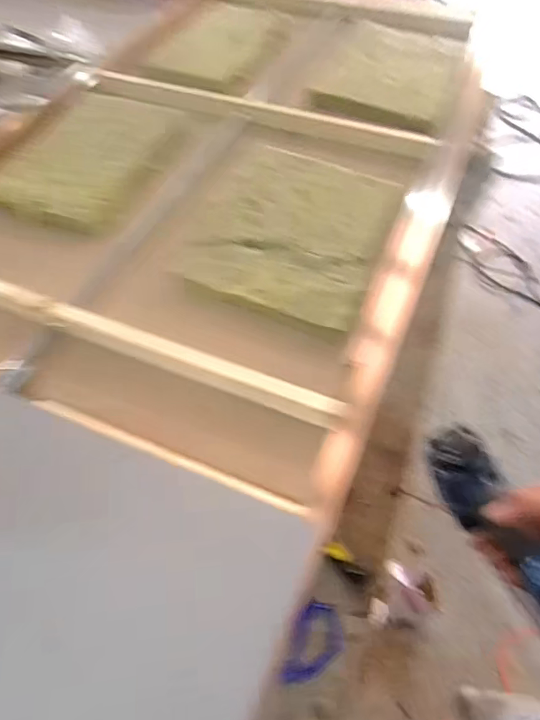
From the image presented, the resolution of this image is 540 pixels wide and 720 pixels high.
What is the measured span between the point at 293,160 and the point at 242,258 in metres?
0.346

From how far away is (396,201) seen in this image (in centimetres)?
94.8

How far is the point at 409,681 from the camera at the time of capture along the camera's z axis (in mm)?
1290

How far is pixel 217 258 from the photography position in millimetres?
868

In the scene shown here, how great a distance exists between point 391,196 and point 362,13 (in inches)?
41.13

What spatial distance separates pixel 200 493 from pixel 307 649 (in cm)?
23.9

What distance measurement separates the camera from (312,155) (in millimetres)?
1071

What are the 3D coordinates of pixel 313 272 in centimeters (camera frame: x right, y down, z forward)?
(7.5, -15.3, 83.8)

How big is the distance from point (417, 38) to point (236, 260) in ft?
3.584

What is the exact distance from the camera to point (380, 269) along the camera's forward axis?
832 millimetres

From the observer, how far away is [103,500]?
2.045ft

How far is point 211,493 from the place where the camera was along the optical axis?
67.3 cm

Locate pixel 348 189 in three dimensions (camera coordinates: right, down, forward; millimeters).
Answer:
(164, -355, 1001)

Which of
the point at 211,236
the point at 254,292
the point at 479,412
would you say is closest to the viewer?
the point at 254,292

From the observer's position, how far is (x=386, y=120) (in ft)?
3.826

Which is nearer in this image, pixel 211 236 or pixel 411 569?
pixel 211 236

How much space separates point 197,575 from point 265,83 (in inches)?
49.23

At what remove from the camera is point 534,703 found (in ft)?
2.059

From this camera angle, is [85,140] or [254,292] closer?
[254,292]

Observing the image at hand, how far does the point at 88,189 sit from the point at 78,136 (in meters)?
0.201

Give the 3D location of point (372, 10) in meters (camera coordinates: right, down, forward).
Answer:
(0.338, -1.152, 1.586)

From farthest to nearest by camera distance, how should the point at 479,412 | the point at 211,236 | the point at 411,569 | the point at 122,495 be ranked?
the point at 479,412 → the point at 411,569 → the point at 211,236 → the point at 122,495

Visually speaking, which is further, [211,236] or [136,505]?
[211,236]
